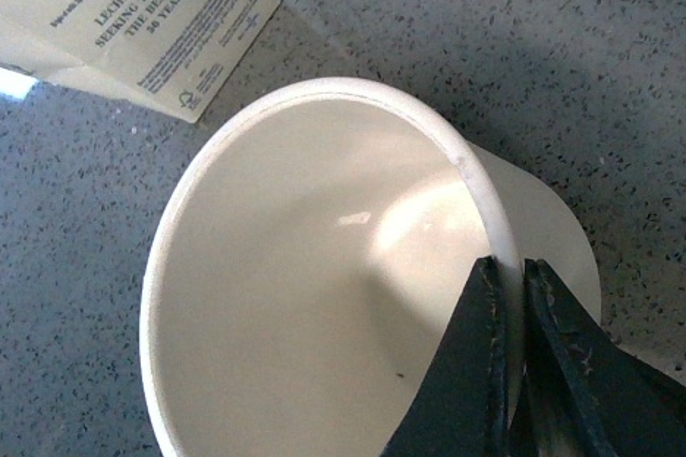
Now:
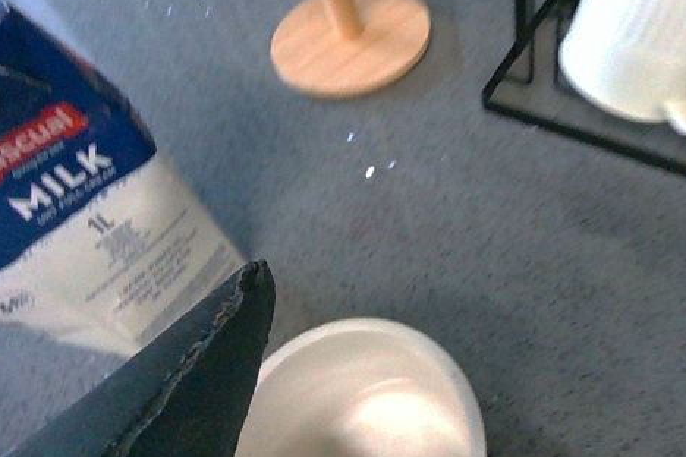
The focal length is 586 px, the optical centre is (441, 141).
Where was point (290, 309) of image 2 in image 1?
[333, 51]
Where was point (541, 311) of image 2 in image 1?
[671, 45]
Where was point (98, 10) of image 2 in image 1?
out of view
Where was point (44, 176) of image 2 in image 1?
out of view
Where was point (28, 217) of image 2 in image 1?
out of view
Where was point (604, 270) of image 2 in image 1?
out of view
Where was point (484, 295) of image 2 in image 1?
[590, 25]
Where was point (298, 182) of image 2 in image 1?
out of view
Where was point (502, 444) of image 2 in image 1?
[608, 212]
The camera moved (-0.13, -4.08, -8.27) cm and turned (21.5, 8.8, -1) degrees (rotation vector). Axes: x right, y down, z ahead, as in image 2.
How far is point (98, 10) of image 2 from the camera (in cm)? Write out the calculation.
Same point in image 1: out of view, so can't triangulate
Estimated depth ≈ 56.6 cm
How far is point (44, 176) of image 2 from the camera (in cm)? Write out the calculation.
Same point in image 1: out of view, so can't triangulate
Estimated depth ≈ 21.9 cm
